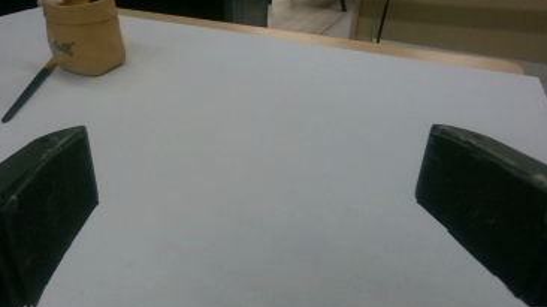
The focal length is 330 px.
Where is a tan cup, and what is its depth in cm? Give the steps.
Pixel: (87, 45)
Endpoints: (48, 40), (118, 25)
Span in pixels = sqrt((118 - 48)^2 + (40 - 25)^2) = 72 px
True span: about 7.9 cm
Distance = focal length * true span / span in pixels = 330 * 7.9 / 72 = 36.2 cm
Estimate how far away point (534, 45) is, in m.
1.217
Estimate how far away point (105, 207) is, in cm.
20.7
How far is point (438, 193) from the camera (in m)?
0.082
